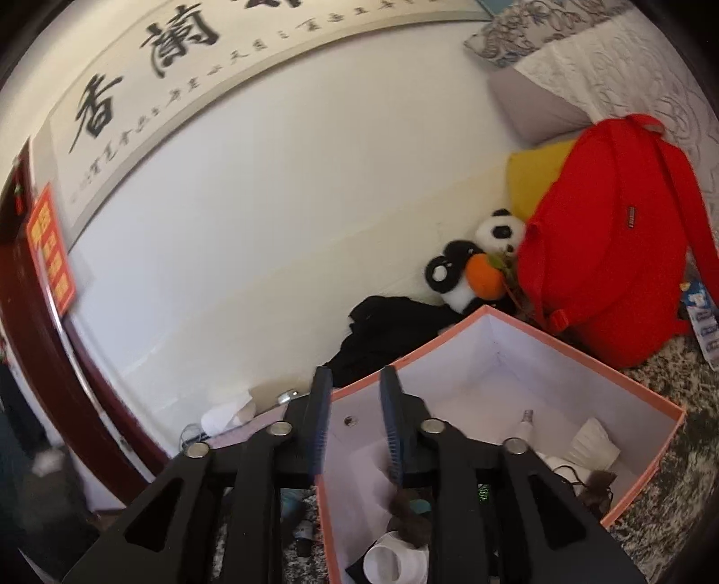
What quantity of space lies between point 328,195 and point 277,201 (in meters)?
0.126

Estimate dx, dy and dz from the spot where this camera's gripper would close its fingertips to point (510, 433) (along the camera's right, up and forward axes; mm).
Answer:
(210, -137, 169)

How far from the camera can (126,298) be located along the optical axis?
0.650 metres

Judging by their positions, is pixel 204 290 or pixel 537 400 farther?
pixel 204 290

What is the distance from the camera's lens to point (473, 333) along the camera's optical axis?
15.51 inches

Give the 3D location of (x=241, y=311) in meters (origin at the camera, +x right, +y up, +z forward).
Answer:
(-0.296, -0.016, 0.697)

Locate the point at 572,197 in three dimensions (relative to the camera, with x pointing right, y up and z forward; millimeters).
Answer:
(369, 181, 328)

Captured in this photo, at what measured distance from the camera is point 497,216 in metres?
0.575

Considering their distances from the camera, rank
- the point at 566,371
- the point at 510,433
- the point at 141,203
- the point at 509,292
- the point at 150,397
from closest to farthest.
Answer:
the point at 566,371
the point at 510,433
the point at 509,292
the point at 141,203
the point at 150,397

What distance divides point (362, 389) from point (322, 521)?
0.209 meters

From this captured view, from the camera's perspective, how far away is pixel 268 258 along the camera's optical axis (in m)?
0.669

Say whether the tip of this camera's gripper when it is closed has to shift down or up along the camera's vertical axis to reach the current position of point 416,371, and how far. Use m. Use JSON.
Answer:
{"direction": "down", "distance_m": 0.061}

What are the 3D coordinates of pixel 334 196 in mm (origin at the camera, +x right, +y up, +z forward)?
(-45, 267, 643)

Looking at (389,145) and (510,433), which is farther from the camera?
(389,145)

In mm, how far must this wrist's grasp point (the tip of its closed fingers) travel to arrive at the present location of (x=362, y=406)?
289

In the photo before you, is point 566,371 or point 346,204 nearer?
point 566,371

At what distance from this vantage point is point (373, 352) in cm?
64.5

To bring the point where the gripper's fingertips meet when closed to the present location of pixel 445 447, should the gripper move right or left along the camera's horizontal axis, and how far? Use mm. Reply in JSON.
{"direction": "right", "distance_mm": 24}

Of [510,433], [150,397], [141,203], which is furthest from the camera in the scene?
[150,397]

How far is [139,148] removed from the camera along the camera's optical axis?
0.530 meters

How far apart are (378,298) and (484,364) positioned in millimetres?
352

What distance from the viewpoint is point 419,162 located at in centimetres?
63.5

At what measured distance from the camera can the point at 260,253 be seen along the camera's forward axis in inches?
26.10

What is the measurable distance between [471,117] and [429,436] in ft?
2.779

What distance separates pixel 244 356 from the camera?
73.0 centimetres

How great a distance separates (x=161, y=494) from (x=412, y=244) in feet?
2.323

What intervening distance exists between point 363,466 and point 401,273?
481mm
